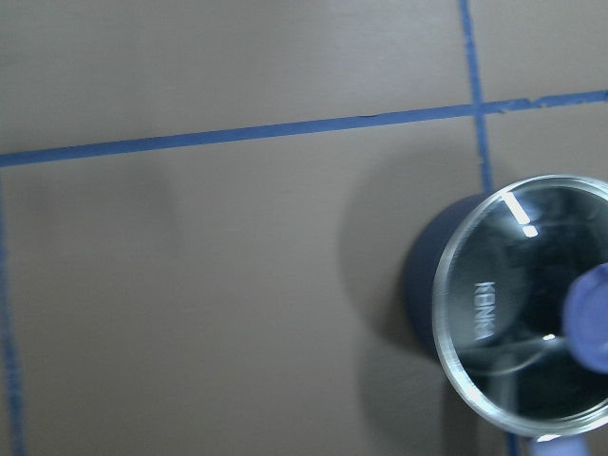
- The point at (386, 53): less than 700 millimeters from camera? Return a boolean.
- true
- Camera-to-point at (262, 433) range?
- 365 millimeters
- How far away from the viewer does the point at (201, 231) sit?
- 362 millimeters
